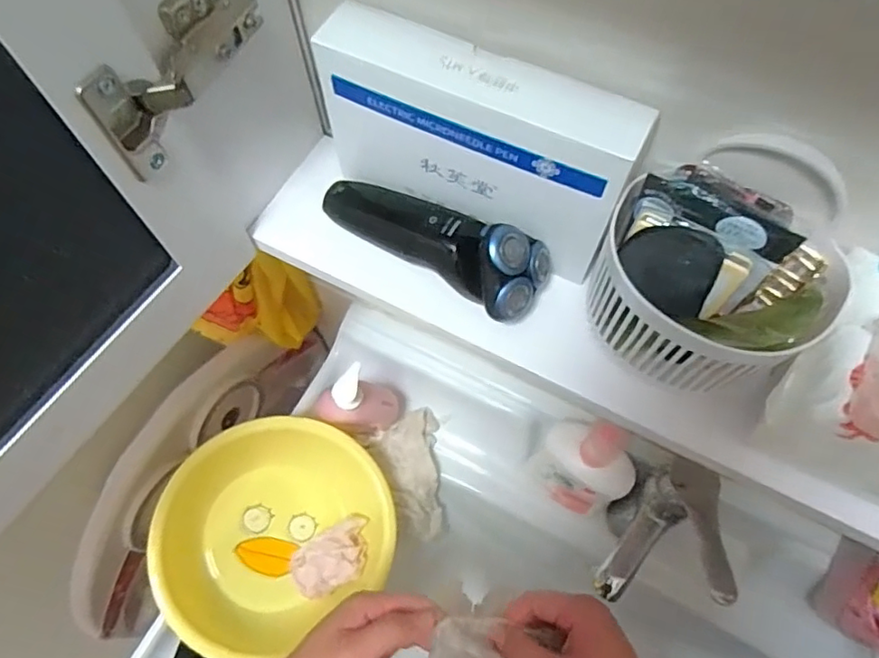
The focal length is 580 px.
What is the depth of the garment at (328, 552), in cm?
61.0
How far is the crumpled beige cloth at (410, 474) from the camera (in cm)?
68.8
